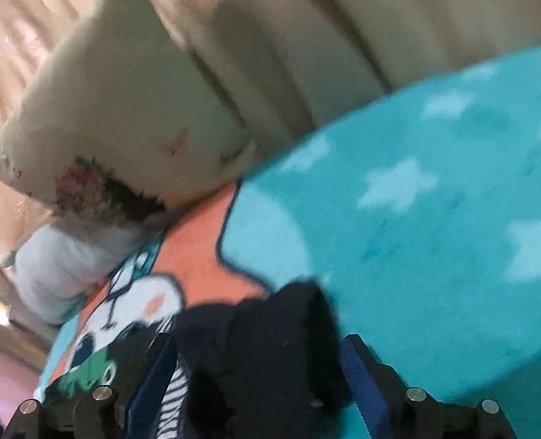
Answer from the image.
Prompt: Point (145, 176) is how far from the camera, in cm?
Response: 29.3 centimetres.

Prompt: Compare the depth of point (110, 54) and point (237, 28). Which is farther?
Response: Point (237, 28).

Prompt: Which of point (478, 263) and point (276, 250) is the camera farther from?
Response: Point (276, 250).

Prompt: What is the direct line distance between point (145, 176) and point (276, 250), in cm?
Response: 18.3 centimetres.

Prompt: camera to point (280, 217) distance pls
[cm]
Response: 23.5 centimetres.

